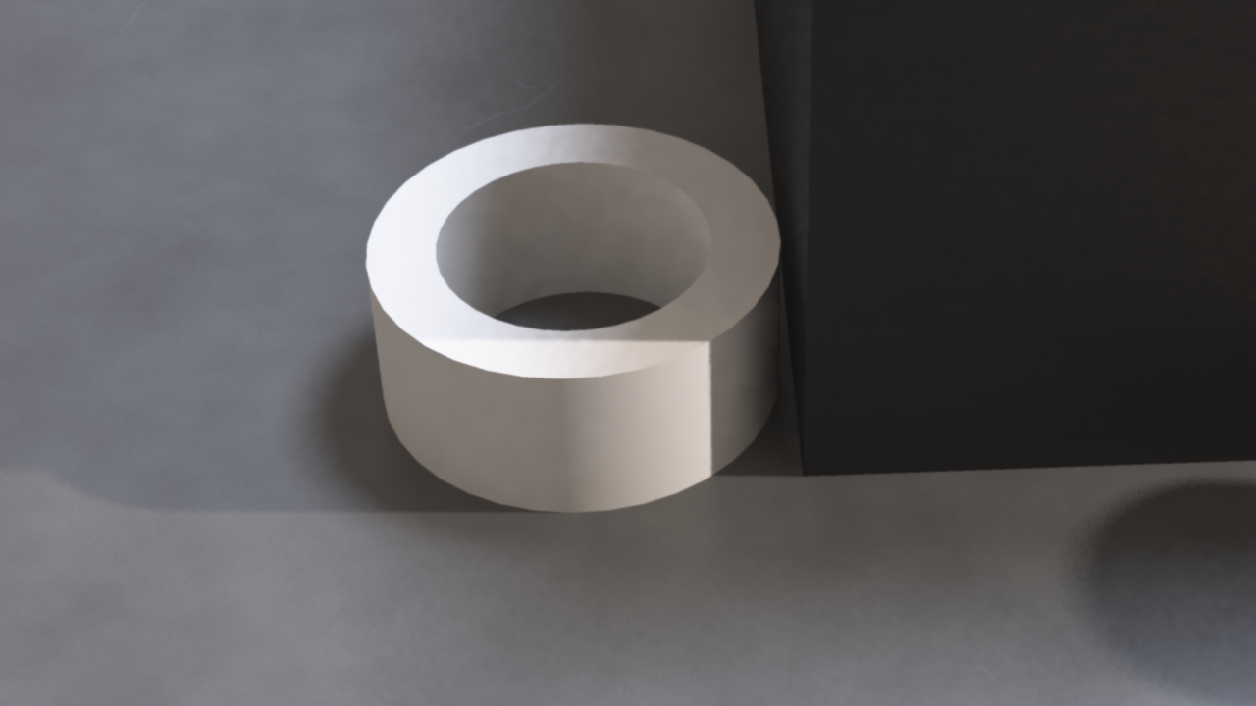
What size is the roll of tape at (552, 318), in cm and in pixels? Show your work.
Actual size ≈ 11.0 cm
Edges: (373, 318), (779, 318)
Size in the image = 779 - 373 = 406 px
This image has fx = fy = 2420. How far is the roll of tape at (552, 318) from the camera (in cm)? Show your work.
Depth = focal length × actual size / size in the image = 2420 × 11.0 / 406 = 65.6 cm
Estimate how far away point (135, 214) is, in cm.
76.4
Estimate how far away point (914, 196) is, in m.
0.602
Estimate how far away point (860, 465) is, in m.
0.660
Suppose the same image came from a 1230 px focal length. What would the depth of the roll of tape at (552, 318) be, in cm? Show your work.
Depth = focal length × actual size / size in the image = 1230 × 11.0 / 406 = 33.3 cm
